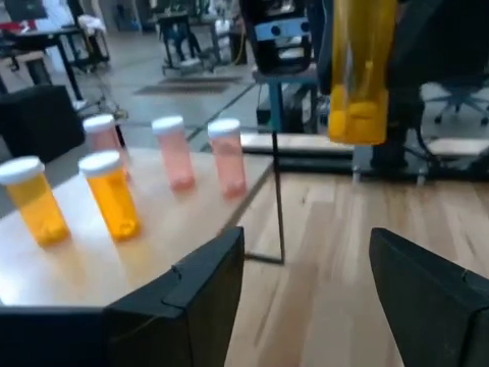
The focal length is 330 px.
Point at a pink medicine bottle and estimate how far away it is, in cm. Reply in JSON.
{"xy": [166, 125], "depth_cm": 28.5}
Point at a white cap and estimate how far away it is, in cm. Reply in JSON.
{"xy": [21, 168], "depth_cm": 22.2}
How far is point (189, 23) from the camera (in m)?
5.275
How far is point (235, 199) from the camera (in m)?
0.283
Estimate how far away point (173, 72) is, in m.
5.396
